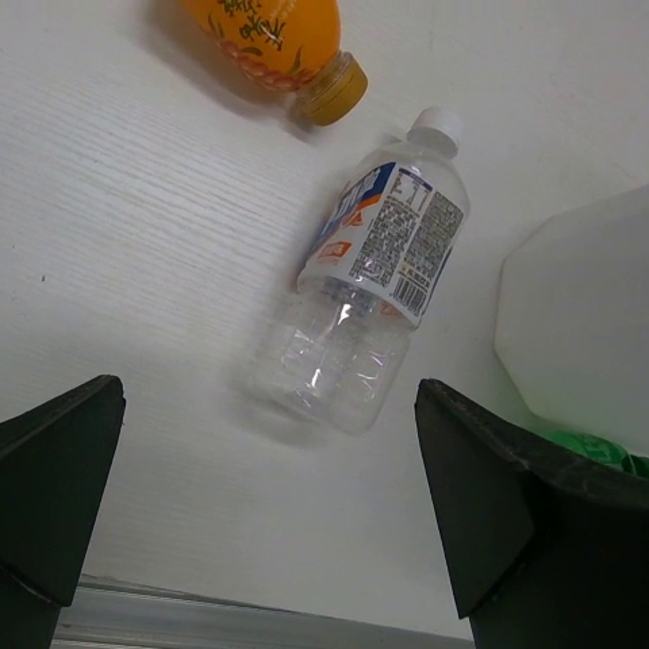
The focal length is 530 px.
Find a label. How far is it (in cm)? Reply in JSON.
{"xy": [387, 237], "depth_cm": 27.2}
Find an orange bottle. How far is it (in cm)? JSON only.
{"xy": [283, 43], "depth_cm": 26.0}
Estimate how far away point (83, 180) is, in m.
0.28
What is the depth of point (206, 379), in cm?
30.2
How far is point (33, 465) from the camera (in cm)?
10.0
